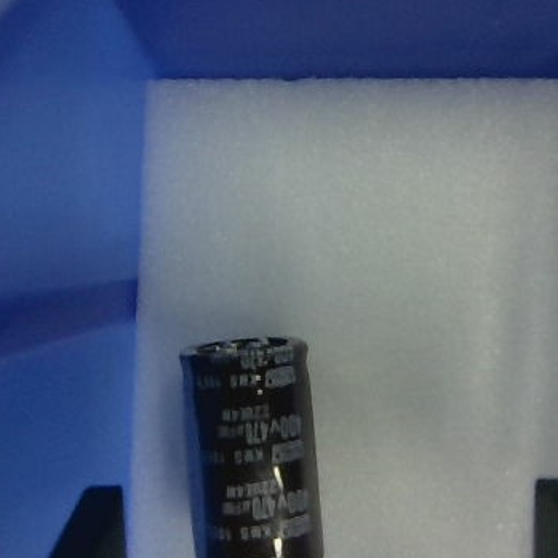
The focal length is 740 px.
1. Find the left/right offset of the capacitor relative to the tips of the gripper.
Left 0.6 in
2. Forward distance along the gripper's pointing direction, fingertips to the capacitor?
~0.9 in
